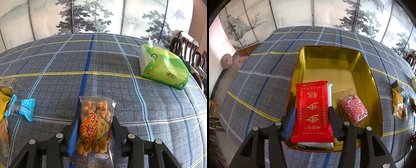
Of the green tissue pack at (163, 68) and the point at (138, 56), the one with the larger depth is the point at (138, 56).
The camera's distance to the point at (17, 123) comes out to 3.7 inches.
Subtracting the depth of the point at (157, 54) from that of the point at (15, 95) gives -2.7 inches.
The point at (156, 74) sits 7.1 inches from the camera.
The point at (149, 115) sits 5.2 inches from the camera.
